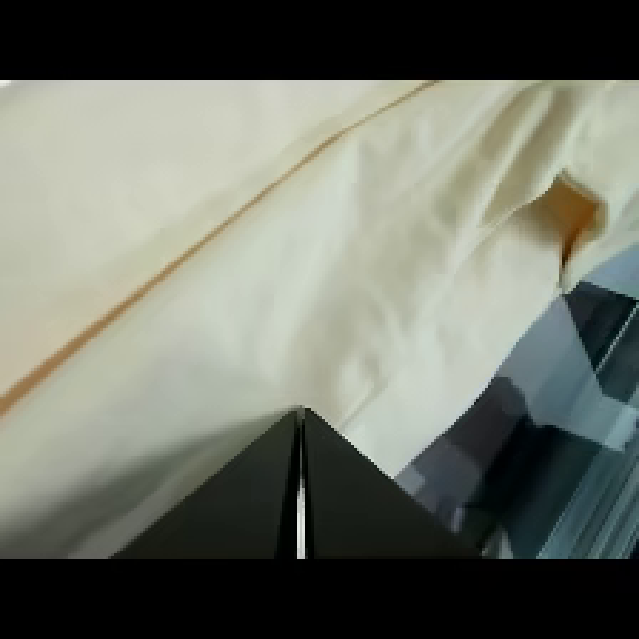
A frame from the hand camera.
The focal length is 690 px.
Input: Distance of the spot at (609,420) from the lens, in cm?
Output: 43.5cm
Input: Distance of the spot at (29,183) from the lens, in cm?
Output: 12.7cm
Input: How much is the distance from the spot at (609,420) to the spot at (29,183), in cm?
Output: 40.4cm
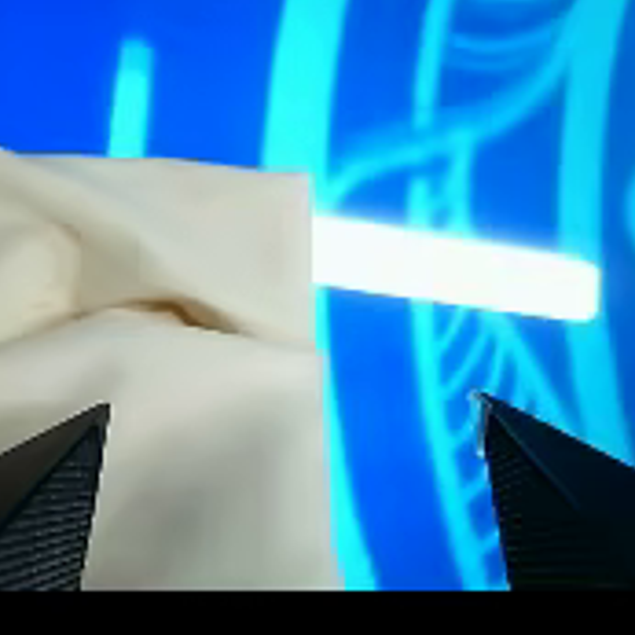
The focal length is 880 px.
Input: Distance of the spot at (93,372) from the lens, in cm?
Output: 20.3cm
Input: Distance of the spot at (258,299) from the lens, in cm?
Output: 22.6cm
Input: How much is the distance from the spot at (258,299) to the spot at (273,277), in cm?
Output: 1.0cm
